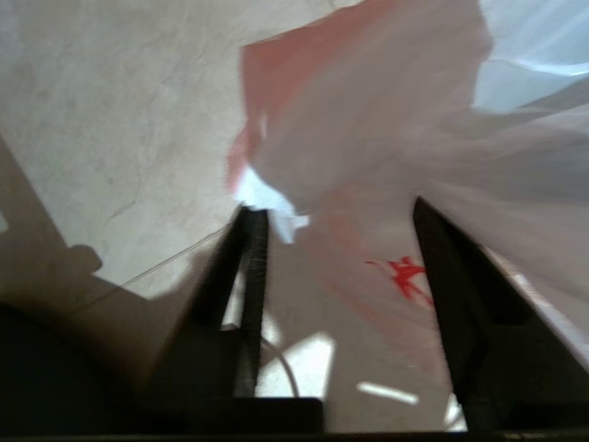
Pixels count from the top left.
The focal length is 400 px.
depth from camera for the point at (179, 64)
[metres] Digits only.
0.367
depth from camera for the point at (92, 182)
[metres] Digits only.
0.409
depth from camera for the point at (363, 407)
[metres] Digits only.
0.393
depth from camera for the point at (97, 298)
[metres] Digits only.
0.437
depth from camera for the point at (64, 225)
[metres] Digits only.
0.427
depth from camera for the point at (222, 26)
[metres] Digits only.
0.351
